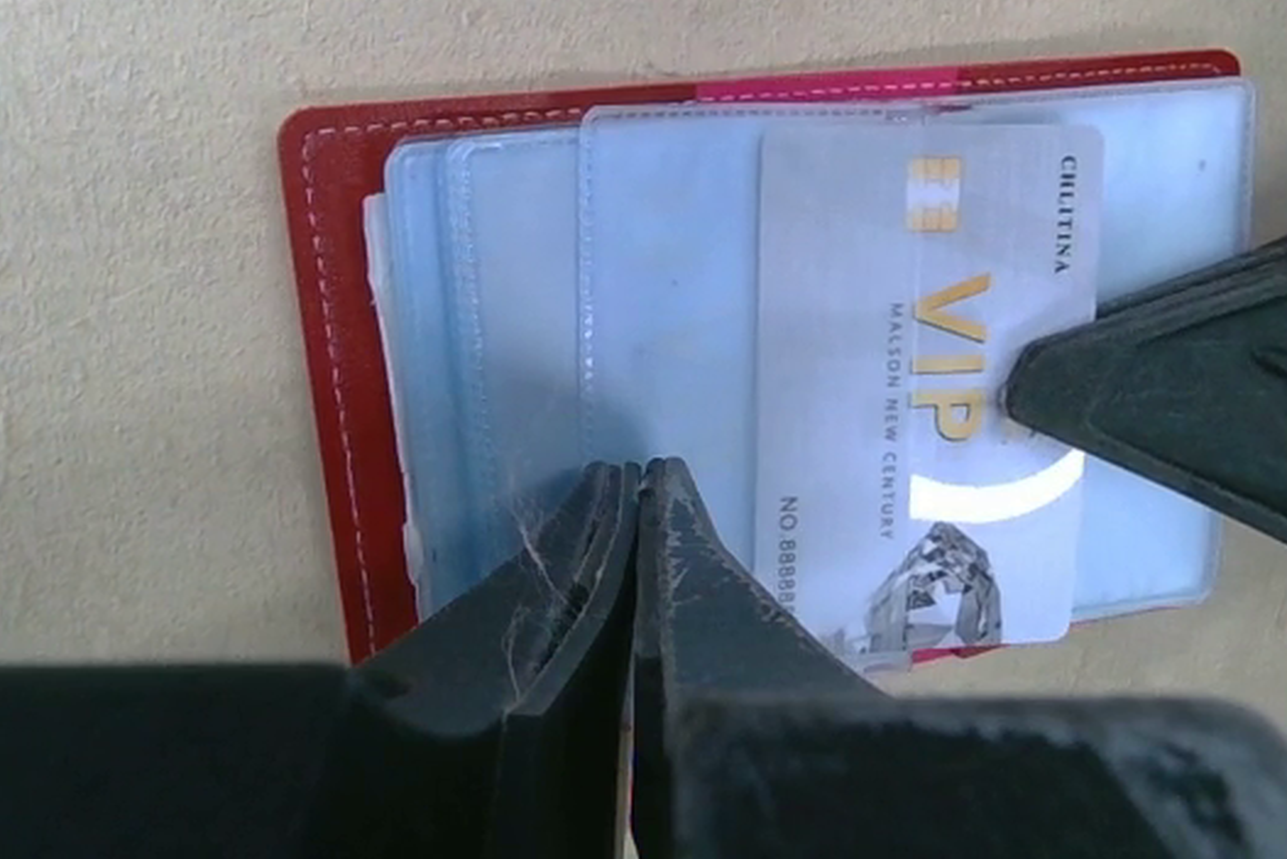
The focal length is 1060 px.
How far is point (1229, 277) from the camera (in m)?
0.158
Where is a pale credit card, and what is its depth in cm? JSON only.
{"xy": [926, 221], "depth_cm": 15.5}
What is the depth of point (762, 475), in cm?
15.8
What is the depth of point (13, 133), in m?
0.125
